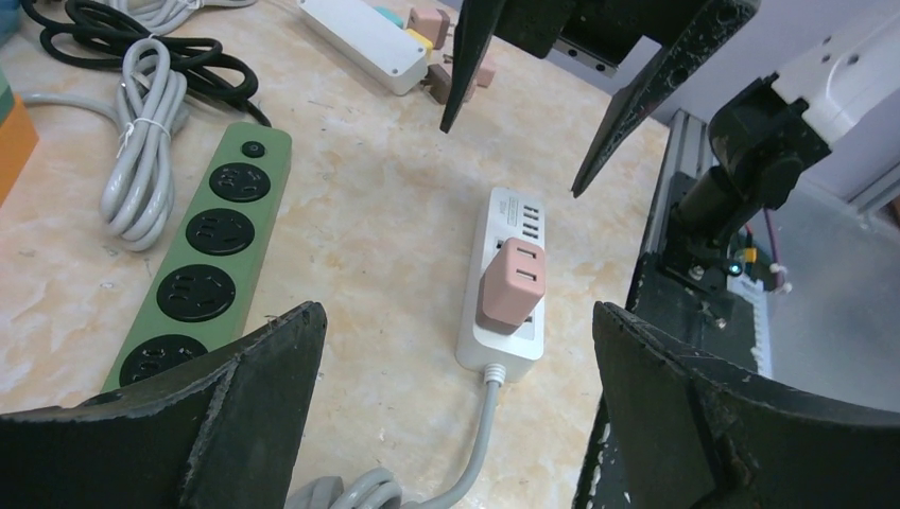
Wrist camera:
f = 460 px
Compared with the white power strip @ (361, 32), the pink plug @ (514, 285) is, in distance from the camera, closer.
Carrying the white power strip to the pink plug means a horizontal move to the right in the frame.
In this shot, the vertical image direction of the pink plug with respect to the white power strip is down.
